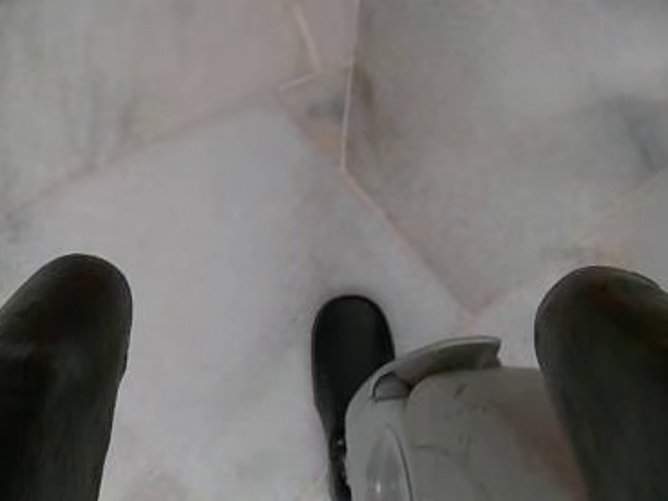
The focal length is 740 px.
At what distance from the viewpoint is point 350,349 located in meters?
0.615

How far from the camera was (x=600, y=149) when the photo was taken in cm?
65.4

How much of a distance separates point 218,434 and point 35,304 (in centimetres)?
57.6

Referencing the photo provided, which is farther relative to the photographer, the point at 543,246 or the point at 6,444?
the point at 543,246

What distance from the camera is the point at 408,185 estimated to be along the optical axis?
645 mm

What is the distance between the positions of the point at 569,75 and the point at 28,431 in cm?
65.5

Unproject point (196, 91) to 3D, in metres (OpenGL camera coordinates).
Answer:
(-0.120, 0.138, -0.637)

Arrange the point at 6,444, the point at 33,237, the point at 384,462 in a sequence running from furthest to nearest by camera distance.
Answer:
the point at 33,237
the point at 384,462
the point at 6,444

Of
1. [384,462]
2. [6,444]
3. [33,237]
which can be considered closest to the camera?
[6,444]

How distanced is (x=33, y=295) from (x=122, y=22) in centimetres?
60.3

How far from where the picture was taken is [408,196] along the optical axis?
2.117 ft

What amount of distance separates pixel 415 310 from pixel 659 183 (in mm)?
238

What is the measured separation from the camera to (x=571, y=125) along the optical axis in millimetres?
653

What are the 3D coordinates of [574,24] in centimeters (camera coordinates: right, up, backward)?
(20.6, 19.4, -65.5)

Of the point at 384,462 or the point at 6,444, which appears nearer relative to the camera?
the point at 6,444

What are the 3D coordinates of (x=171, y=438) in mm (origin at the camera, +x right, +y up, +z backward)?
(-143, -166, -634)

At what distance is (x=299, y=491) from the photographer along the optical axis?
63.6cm

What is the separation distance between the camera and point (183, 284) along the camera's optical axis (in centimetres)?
63.6

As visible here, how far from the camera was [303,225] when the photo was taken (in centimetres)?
64.1

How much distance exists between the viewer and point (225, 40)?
639mm

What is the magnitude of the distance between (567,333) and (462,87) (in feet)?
1.892

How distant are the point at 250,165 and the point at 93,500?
56.3 cm

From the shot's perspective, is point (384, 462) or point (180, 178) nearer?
point (384, 462)
